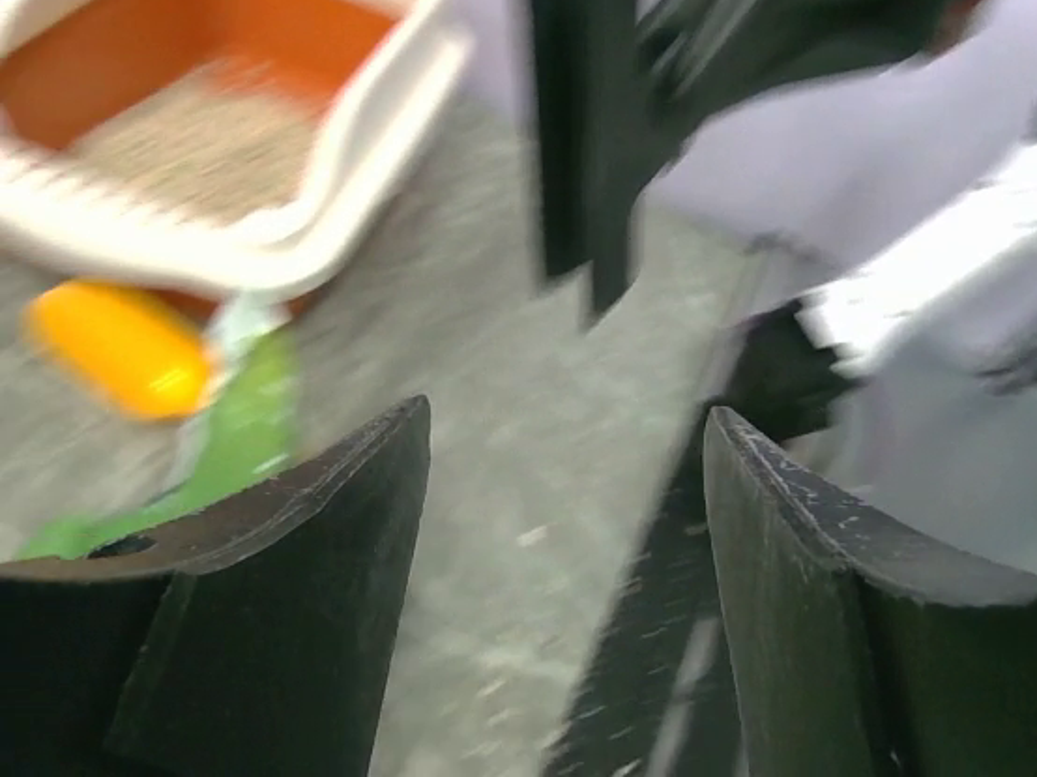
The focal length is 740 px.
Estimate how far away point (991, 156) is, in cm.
69.5
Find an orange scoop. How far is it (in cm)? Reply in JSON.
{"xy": [131, 347], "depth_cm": 47.2}
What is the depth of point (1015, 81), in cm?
64.6
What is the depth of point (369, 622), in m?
0.110
